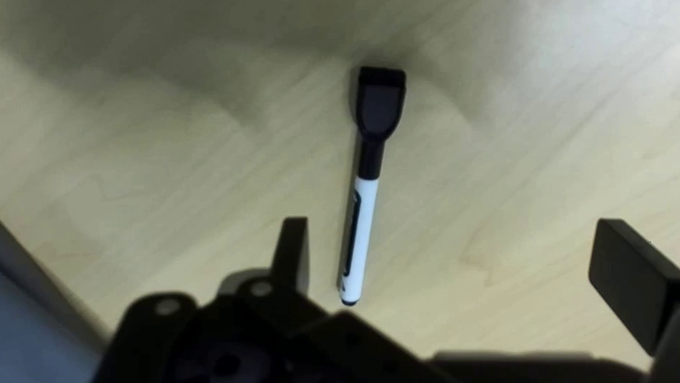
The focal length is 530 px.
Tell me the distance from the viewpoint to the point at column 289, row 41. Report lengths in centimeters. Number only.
19.7
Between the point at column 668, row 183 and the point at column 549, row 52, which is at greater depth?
point at column 668, row 183
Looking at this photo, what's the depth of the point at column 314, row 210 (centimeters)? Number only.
24.0
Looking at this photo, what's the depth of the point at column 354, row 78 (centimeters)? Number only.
20.5
